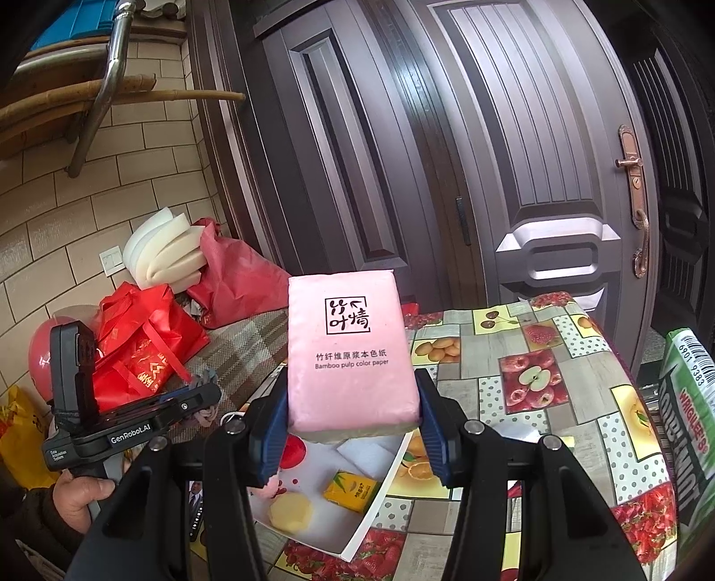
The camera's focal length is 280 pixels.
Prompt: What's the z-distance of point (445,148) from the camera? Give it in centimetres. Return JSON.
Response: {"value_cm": 66.4}

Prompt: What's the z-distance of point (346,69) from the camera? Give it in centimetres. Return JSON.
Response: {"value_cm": 74.1}

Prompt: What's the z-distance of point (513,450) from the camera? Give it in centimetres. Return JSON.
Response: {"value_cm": 6.4}

